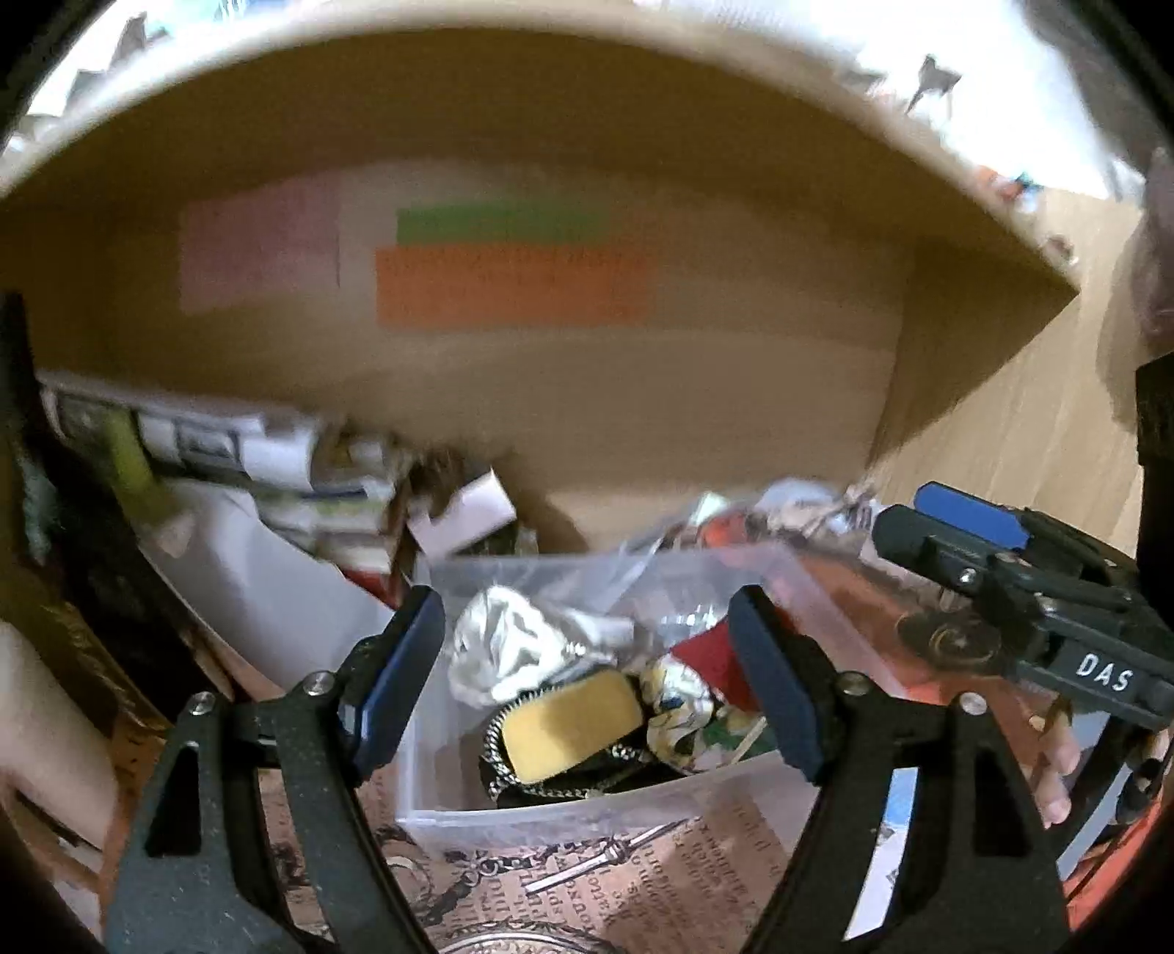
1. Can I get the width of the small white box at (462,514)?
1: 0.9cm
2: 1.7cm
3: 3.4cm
3
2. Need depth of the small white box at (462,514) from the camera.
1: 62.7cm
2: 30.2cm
2
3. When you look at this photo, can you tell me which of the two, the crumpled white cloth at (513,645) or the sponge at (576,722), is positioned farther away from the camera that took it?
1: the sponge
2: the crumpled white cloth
2
